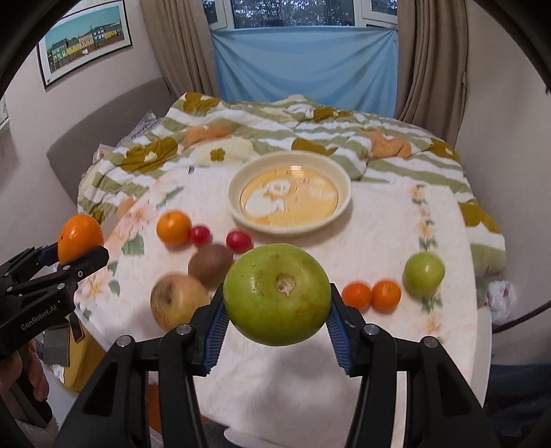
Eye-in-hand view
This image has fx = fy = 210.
**Question:** Point to a green fruit, then give the depth in inches.
**Answer:** column 277, row 298, 3 inches

**Question:** Any counter in view?
**Answer:** yes

**Question:** What's the camera depth reading for the spot at pixel column 202, row 60? No need to be exact. Answer in a sentence.
**Answer:** It's about 41 inches away.

**Question:** Tell me whether the spot at pixel column 448, row 175 is closer to the camera than the spot at pixel column 132, row 234.
**Answer:** no

**Question:** Where in the image do you see the dish, and how far from the camera (in inches)?
**Answer:** column 289, row 191, 14 inches

